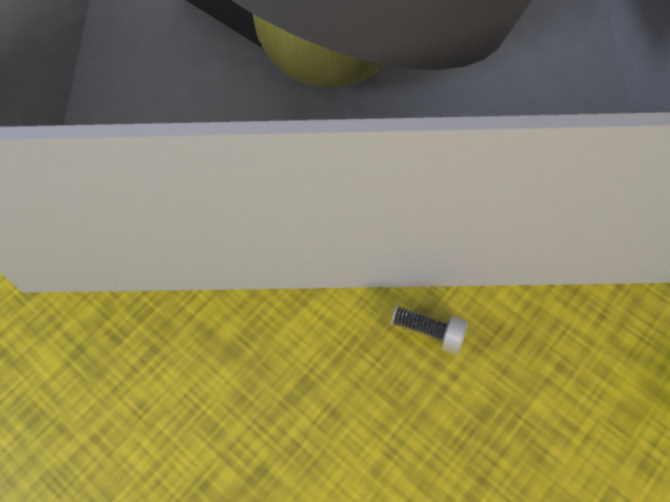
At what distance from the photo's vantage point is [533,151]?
22.2 cm

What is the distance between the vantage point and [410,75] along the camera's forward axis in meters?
0.369

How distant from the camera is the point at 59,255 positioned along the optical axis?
0.948 ft

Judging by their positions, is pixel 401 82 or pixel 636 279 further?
pixel 401 82

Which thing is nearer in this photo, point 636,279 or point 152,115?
point 636,279

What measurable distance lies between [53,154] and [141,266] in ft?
0.280

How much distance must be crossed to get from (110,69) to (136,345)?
0.520ft

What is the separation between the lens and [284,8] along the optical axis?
0.750 feet

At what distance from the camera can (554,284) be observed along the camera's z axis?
317 millimetres

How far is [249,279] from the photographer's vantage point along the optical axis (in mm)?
312

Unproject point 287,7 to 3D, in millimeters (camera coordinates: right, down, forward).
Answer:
(-15, -79, 228)

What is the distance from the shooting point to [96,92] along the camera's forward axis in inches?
14.59

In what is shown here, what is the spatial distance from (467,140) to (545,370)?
5.09 inches

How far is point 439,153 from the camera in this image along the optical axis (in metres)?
0.222

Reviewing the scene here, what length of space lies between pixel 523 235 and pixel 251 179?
11.0 cm

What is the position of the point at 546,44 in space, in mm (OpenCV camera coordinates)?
(113, -111, 375)

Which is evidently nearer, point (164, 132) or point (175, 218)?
point (164, 132)
